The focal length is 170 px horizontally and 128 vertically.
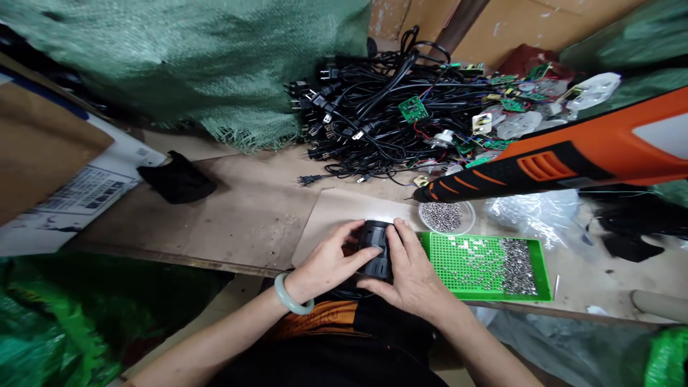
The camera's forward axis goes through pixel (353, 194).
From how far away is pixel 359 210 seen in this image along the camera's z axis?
35.7 cm

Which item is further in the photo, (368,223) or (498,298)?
(498,298)

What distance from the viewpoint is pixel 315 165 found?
0.37 m

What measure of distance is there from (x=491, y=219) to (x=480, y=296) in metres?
0.20

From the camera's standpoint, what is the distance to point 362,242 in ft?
0.95

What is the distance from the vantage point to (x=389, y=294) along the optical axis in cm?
23.8

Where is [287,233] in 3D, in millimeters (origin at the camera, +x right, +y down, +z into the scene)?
(-126, 100, 327)

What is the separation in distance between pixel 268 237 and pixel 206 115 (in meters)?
0.29

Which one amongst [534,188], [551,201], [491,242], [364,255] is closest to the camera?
[534,188]

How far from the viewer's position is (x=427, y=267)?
257 mm

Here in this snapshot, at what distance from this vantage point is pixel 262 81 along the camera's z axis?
25.3cm

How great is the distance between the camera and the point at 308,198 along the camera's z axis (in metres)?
0.35

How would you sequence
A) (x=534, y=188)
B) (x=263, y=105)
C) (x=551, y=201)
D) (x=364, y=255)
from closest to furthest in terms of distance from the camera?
(x=534, y=188) → (x=364, y=255) → (x=263, y=105) → (x=551, y=201)

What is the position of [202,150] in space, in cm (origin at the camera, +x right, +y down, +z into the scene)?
(-31.6, -12.2, 35.5)

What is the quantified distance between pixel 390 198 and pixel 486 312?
2.431 feet

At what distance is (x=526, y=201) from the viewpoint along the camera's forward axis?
12.62 inches

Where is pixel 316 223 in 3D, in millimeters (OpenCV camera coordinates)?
(-74, 77, 336)

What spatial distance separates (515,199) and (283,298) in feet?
1.44

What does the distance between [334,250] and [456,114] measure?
0.41m

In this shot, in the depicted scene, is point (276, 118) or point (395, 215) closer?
point (276, 118)

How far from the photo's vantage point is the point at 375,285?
238 mm

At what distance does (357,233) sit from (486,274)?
0.955ft

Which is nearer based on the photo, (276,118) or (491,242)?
(276,118)
